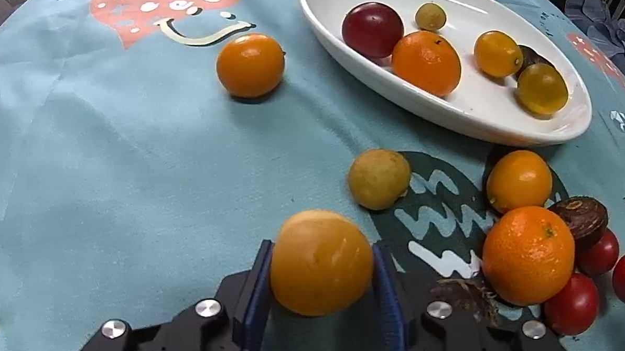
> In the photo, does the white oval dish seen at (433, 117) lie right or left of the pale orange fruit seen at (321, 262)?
Right.
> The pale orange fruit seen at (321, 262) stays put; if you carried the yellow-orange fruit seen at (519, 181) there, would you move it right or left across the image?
Left.
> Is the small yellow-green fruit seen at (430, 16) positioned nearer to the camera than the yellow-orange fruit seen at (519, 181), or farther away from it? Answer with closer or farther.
Farther.
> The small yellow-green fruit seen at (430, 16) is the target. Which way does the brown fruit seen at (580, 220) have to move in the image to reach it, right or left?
Left.
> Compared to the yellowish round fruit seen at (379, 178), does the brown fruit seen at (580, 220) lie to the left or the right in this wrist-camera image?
Right.
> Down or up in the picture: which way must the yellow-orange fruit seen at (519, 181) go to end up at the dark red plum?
Up.
